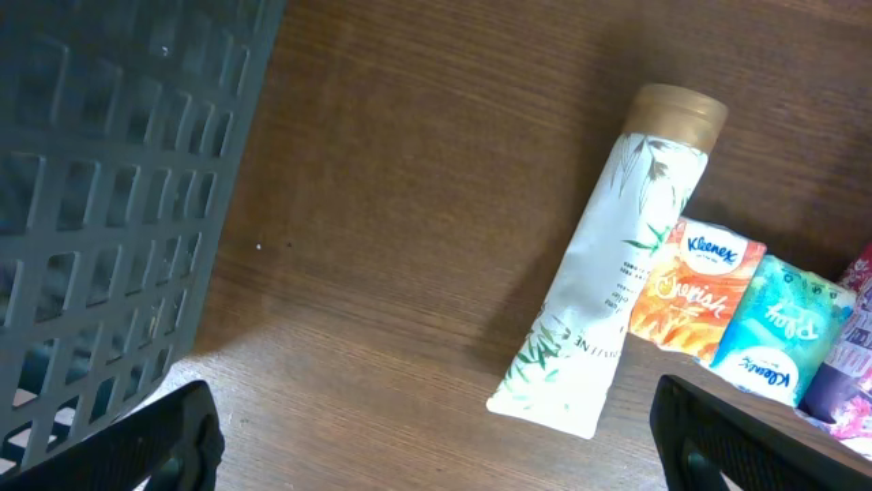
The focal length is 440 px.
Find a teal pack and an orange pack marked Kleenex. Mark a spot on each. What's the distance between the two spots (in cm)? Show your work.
Teal pack: at (782, 328), depth ≈ 24.6 cm
Orange pack marked Kleenex: at (702, 285), depth ≈ 25.4 cm
Difference in the image plane ≈ 4.7 cm
Depth difference = 25.4 - 24.6 = 0.8 cm
Total distance = √(difference in the image plane² + depth difference²) = √(4.7² + 0.8²) = 4.8 cm
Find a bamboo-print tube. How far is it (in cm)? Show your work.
Pixel: (615, 259)
Opposite edges: (537, 424), (679, 87)
Span in the image = √((679 - 537)² + (424 - 87)²) = 366 px
Physical span ≈ 20.8 cm
Distance from the camera = focal length · physical span / span in the image = 440 · 20.8 / 366 = 25.0 cm
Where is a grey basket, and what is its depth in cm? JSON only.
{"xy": [111, 205], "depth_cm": 18.5}
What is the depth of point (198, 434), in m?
0.089
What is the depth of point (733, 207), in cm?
27.3
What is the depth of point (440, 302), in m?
0.297
